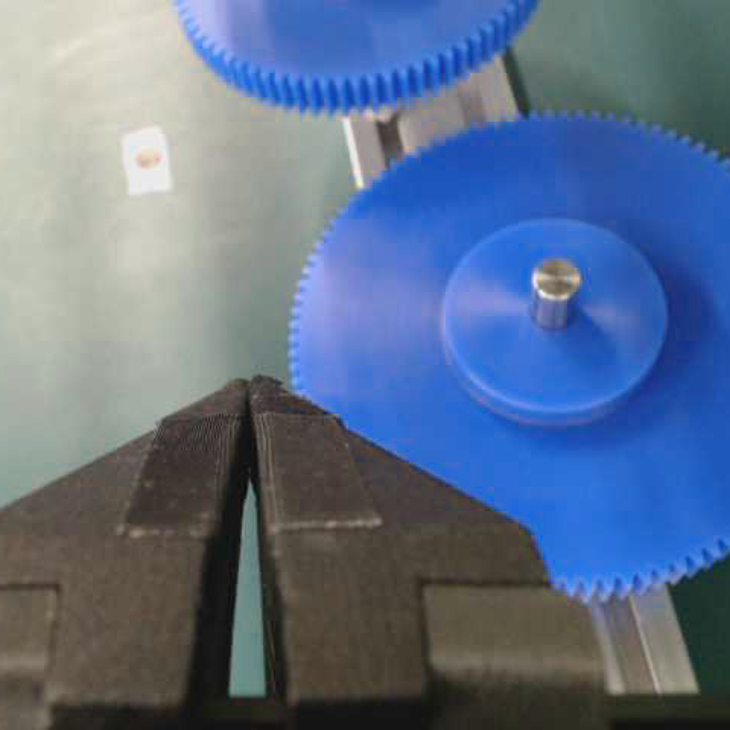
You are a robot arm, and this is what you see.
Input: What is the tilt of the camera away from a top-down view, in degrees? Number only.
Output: 26
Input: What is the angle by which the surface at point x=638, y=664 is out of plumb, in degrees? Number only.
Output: 60
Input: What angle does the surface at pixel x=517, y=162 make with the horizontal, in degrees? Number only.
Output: 0
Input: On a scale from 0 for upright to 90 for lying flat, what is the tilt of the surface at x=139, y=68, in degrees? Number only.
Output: 90
